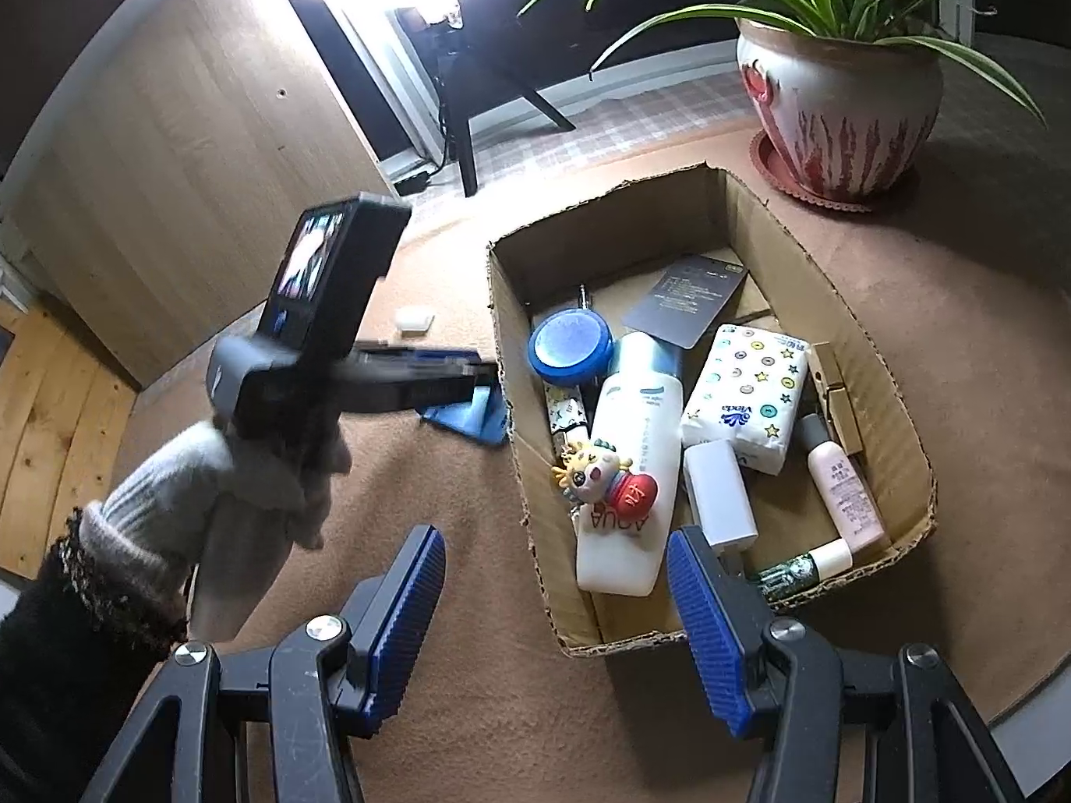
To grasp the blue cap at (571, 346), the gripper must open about 48 millimetres.
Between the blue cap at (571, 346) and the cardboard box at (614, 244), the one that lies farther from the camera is the cardboard box.
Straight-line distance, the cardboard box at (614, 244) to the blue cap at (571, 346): 99 millimetres.
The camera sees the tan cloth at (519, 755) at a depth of 201 millimetres.
